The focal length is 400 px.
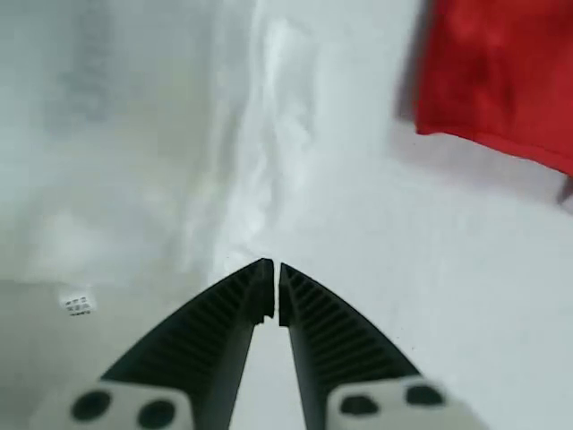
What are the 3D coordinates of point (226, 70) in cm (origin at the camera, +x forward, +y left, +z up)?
(17.9, 3.0, 6.4)

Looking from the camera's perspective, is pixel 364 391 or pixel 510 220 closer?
pixel 364 391

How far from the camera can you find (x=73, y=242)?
0.640ft

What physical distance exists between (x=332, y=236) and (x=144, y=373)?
0.126 metres

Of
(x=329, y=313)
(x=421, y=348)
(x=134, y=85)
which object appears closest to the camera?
(x=329, y=313)

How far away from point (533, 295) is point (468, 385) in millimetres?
59

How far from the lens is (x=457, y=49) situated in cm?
16.0

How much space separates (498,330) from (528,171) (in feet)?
0.268

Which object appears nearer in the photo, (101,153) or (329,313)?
(329,313)

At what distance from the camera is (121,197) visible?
191 millimetres

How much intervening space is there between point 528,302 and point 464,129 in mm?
104

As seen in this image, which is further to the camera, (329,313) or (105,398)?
(329,313)

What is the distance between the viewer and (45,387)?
0.700ft

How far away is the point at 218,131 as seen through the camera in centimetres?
18.5

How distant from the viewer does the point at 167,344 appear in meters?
0.092

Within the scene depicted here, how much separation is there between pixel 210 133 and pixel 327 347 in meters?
0.123

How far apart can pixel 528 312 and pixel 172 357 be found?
0.188m

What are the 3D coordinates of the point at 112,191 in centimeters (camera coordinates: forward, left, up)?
(19.0, 8.6, 1.1)

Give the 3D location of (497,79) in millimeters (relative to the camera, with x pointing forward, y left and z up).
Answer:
(155, -77, 52)

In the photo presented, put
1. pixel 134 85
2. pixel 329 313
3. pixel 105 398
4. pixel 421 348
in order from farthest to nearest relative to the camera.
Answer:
pixel 421 348
pixel 134 85
pixel 329 313
pixel 105 398

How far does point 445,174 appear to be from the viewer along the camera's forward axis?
19.0 centimetres

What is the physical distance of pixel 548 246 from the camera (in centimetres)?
19.8

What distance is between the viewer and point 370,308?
20.5 centimetres
